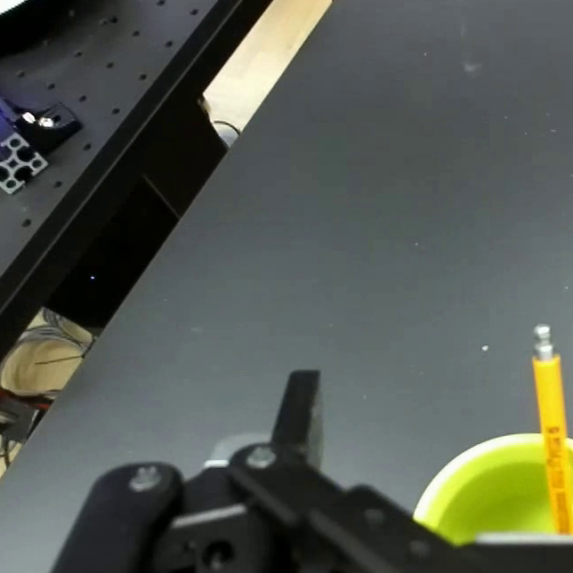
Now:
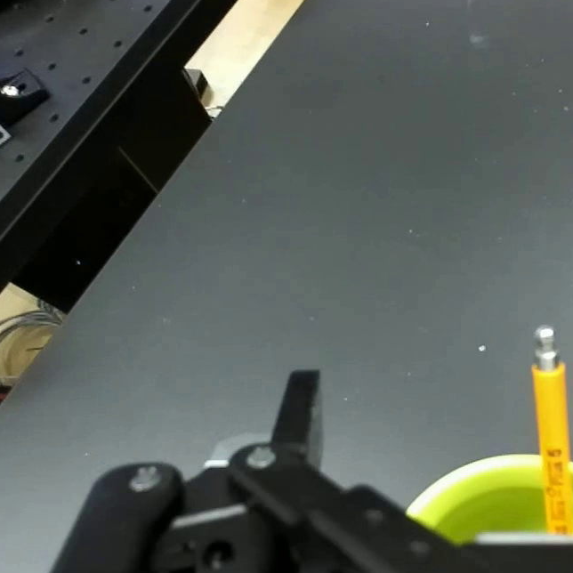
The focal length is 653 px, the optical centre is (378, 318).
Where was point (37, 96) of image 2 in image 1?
[72, 127]
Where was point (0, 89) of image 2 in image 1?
[38, 121]
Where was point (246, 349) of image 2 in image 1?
[271, 354]
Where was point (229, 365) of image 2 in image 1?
[256, 369]
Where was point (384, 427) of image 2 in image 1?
[399, 421]
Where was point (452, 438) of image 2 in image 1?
[460, 429]
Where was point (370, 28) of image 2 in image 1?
[374, 58]
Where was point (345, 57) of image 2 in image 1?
[352, 85]
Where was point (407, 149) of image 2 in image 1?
[412, 169]
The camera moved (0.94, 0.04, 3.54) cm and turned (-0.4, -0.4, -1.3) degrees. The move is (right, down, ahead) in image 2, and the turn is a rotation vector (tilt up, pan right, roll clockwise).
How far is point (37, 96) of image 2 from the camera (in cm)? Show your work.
Match in image 1: (72, 127)
Lens distortion: small
With the camera's turn undone = (72, 127) rotated by (0.4, 0.4, 1.3) degrees = (81, 116)
Disparity in x = 81 − 37 = 44 px
Pixels from centre = 81 − 378 = -297 px
Depth = (focal length × move right − pixels from centre × move ahead) ÷ disparity = (653 × 0.94 − (-297) × 3.54) ÷ 44 = (613.82 − (-1051.38)) ÷ 44 = 1665.2 ÷ 44 = 37.8 cm
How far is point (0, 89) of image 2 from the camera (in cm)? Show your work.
Match in image 1: (38, 121)
Lens distortion: small
With the camera's turn undone = (38, 121) rotated by (0.4, 0.4, 1.3) degrees = (48, 109)
Disparity in x = 48 − 0 = 48 px
Pixels from centre = 48 − 378 = -330 px
Depth = (focal length × move right − pixels from centre × move ahead) ÷ disparity = (653 × 0.94 − (-330) × 3.54) ÷ 48 = (613.82 − (-1168.2)) ÷ 48 = 1782.02 ÷ 48 = 37.1 cm
